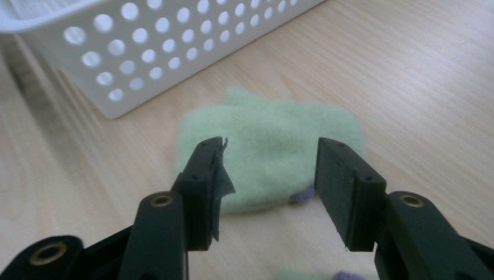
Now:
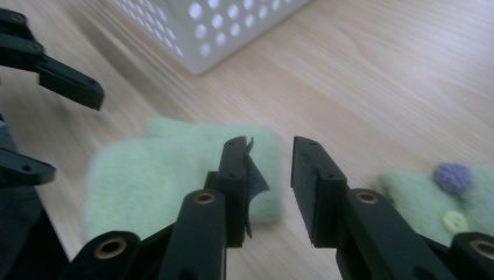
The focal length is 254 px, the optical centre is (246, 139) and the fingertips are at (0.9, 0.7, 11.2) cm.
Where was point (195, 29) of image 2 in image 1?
[96, 77]
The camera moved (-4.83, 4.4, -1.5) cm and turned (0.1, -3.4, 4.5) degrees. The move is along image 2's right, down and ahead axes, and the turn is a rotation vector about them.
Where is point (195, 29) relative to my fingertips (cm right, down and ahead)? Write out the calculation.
Match in image 1: (96, 77)
Lens distortion: small
Without the rotation = (96, 77) rotated by (-0.1, 3.4, -4.5) degrees = (112, 90)
Shift in x = 112 - 195 = -83 px
Pixels from centre = 112 - 246 = -134 px
Depth = (focal length × move right - pixels from centre × move ahead) / shift = (254 × (-4.83) - (-134) × (-1.5)) / (-83) = (-1226.82 - 201) / (-83) = -1427.82 / (-83) = 17.2 cm
Right of the camera = (x - centre x) × depth / focal length = (195 - 246) × 17.2 / 254 = -3.5 cm
Down from the camera = (y - centre y) × depth / focal length = (29 - 139) × 17.2 / 254 = -7.4 cm
Offset = (right, down, depth) - fingertips = (-3.5, -7.4, 17.2) - (0.9, 0.7, 11.2) = (-4.4, -8.1, 6.0) cm
Would the fingertips close on that exact spot? no
